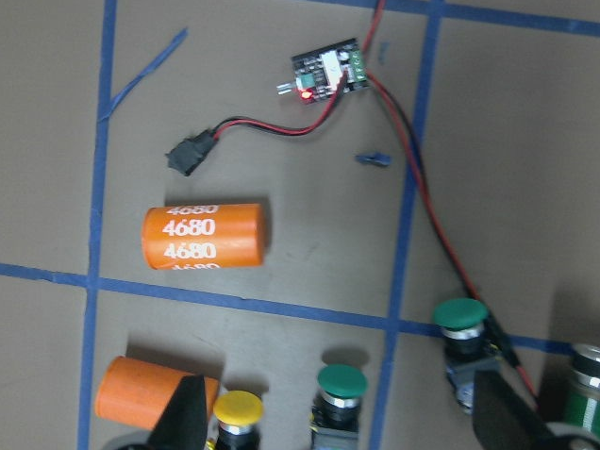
(1) How far does the surface at (x=62, y=120) lie from the point of view of this shot?
Solution: 13.2 inches
(2) How far away from the viewer does the surface at (x=531, y=90) sit?
Solution: 12.6 inches
(3) I'd like the distance from the camera to the surface at (x=413, y=170).
Solution: 12.9 inches
(4) Give me the depth of the surface at (x=204, y=130).
Solution: 12.9 inches
